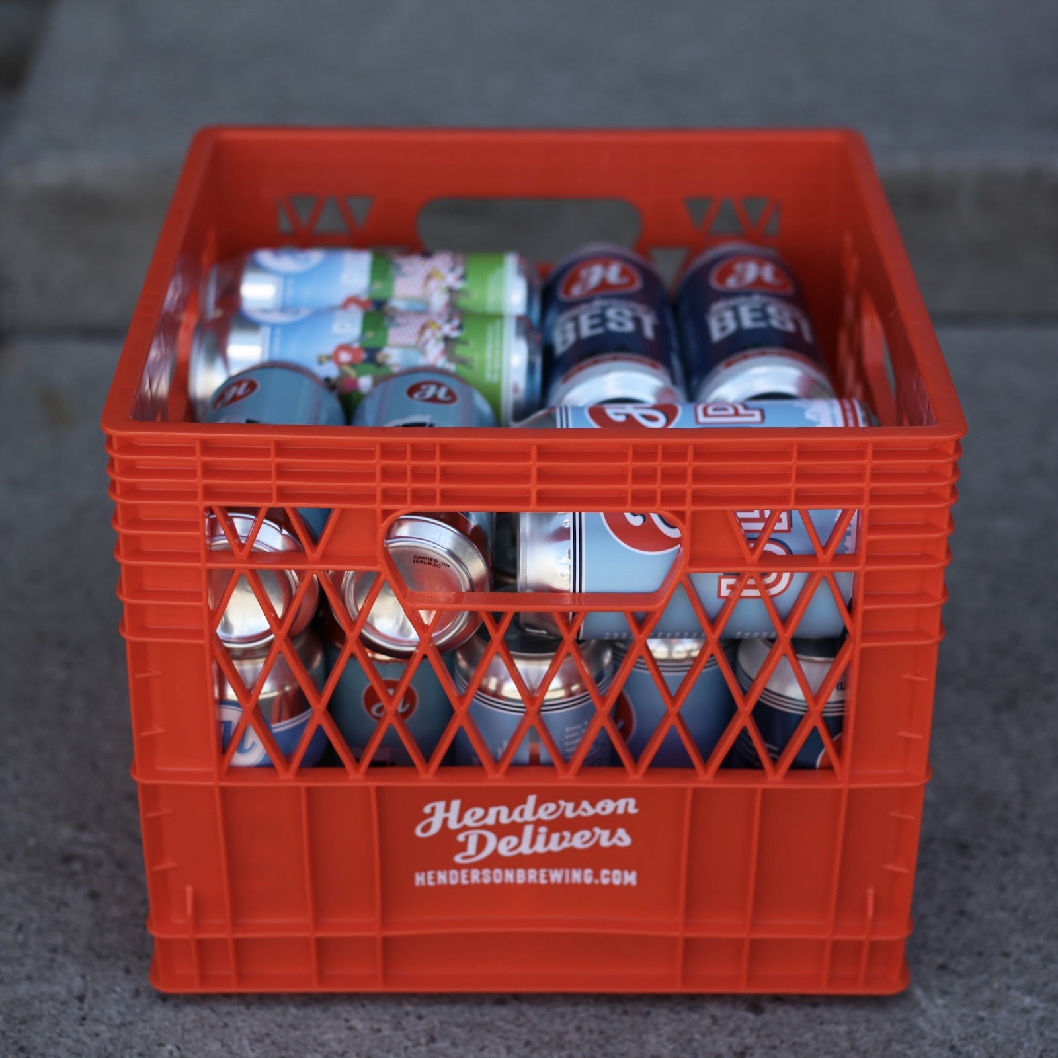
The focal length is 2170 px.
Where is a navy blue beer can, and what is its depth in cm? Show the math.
Location: (746, 327)
Edge pixels: (703, 253), (786, 395)
Span in pixels = sqrt((786 - 703)**2 + (395 - 253)**2) = 164 px
Real span ~ 7.9 cm
Distance from the camera = focal length * real span / span in pixels = 2170 * 7.9 / 164 = 104.5 cm
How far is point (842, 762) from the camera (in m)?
0.905
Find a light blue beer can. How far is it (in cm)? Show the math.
Location: (426, 532)
Edge pixels: (410, 653), (432, 369)
Span in pixels = sqrt((432 - 410)**2 + (653 - 369)**2) = 285 px
Real span ~ 11.8 cm
Distance from the camera = focal length * real span / span in pixels = 2170 * 11.8 / 285 = 89.8 cm
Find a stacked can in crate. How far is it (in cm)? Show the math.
Location: (373, 320)
Edge pixels: (205, 313), (535, 329)
Span in pixels = sqrt((535 - 205)**2 + (329 - 313)**2) = 330 px
Real span ~ 15.8 cm
Distance from the camera = focal length * real span / span in pixels = 2170 * 15.8 / 330 = 103.9 cm
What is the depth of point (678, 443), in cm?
83.5
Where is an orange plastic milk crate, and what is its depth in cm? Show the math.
Location: (560, 820)
Edge pixels: (446, 985), (649, 135)
Span in pixels = sqrt((649 - 446)**2 + (985 - 135)**2) = 874 px
Real span ~ 37.6 cm
Distance from the camera = focal length * real span / span in pixels = 2170 * 37.6 / 874 = 93.4 cm
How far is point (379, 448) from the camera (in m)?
0.834
